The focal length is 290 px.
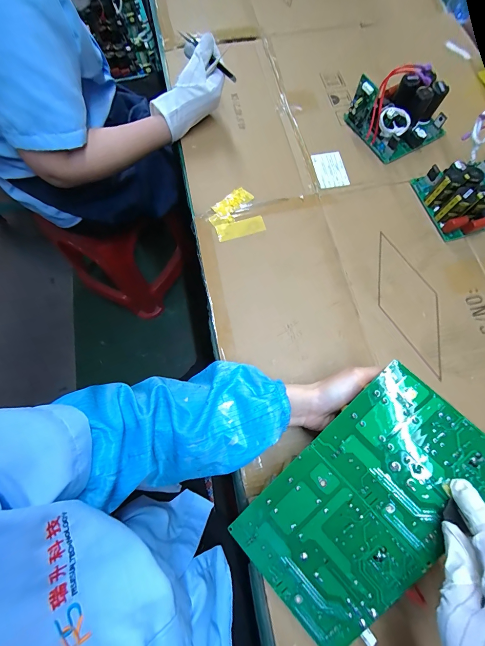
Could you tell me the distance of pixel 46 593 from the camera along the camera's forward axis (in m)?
0.195

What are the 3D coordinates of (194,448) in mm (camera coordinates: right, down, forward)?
(-50, 130, 300)

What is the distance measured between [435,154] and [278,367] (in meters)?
0.476

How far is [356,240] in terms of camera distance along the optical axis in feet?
1.475

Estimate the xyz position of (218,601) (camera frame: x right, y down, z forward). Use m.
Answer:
(-0.033, 0.386, 0.402)

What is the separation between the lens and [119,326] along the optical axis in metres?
1.156

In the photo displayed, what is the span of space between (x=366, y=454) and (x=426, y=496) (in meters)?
0.059

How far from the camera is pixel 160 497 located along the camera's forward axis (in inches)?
16.58

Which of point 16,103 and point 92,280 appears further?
point 92,280

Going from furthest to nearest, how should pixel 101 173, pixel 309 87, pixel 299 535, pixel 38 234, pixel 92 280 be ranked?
pixel 38 234 > pixel 92 280 > pixel 309 87 > pixel 101 173 > pixel 299 535

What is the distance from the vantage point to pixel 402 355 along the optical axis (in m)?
0.397

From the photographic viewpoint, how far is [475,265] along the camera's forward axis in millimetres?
443

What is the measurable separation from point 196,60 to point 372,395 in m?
0.548

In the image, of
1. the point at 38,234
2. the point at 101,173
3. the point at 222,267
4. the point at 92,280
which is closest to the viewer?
the point at 222,267

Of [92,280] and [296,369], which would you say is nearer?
[296,369]

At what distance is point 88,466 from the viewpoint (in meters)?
0.265

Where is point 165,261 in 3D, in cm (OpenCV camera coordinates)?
(-27.6, -22.2, 104.5)

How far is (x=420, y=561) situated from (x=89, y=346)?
1189mm

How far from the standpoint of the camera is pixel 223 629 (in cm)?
38.6

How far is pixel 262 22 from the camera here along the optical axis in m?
0.620

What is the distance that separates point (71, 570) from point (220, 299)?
1.012 ft

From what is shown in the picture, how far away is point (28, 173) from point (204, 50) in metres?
0.380

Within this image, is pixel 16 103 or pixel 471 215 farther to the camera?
pixel 471 215
